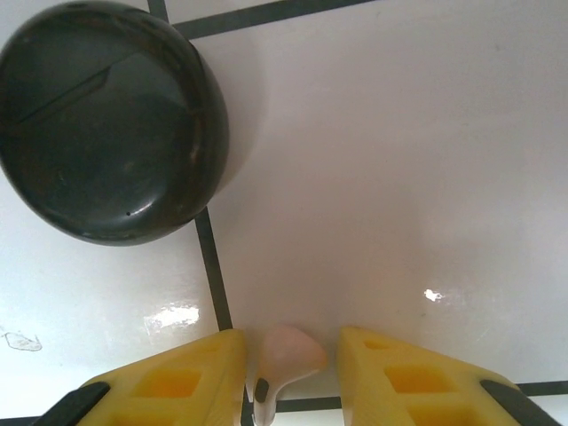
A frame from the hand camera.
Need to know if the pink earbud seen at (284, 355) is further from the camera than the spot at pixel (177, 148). yes
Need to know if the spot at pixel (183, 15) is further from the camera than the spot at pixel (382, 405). yes
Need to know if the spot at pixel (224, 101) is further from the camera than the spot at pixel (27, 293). no
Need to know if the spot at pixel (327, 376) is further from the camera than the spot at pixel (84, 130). yes
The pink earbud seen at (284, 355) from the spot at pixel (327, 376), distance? 1.5 cm
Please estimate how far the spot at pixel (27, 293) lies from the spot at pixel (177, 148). 7.0 cm
